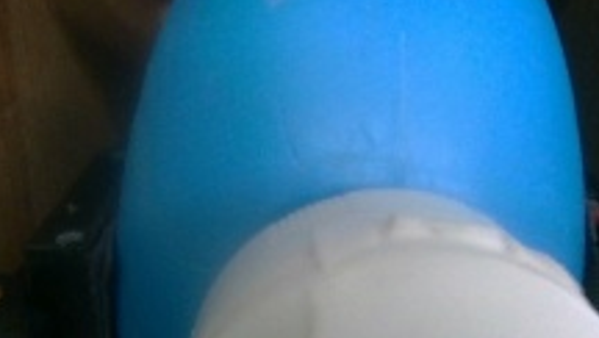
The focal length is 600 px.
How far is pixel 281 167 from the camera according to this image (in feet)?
0.213

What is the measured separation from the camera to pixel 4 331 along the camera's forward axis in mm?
62

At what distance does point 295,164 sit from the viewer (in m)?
0.065

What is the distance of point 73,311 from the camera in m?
0.073

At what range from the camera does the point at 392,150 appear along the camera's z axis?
0.065 m

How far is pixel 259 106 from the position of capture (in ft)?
0.213

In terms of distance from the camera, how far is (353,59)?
6.5cm
